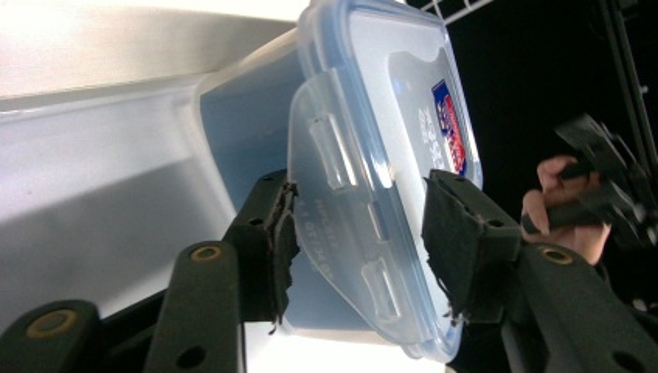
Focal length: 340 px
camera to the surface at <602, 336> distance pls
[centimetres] 4.9
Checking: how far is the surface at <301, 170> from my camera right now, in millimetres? 106
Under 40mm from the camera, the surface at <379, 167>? no
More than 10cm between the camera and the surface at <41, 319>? no
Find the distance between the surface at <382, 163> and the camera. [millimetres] 96
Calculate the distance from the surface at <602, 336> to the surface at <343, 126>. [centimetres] 6.8
